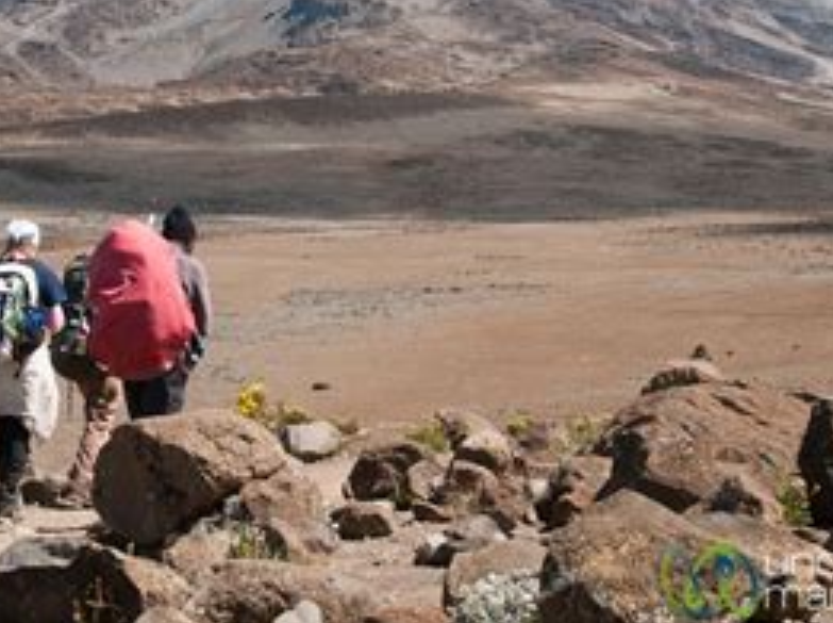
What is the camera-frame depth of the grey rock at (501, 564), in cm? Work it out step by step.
Edge pixels: (443, 583), (545, 547)
True span parallel to the image plane ≈ 36.8 cm
Apparent span = √((545 - 443)² + (583 - 547)²) = 108 px
Focal length ≈ 1630 px
Distance = focal length · true span / apparent span = 1630 · 36.8 / 108 = 555.4 cm
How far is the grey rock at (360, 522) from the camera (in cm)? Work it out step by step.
Edge pixels: (332, 519), (397, 519)
True span parallel to the image plane ≈ 30.6 cm
Apparent span = 397 - 332 = 65 px
Distance = focal length · true span / apparent span = 1630 · 30.6 / 65 = 767.4 cm
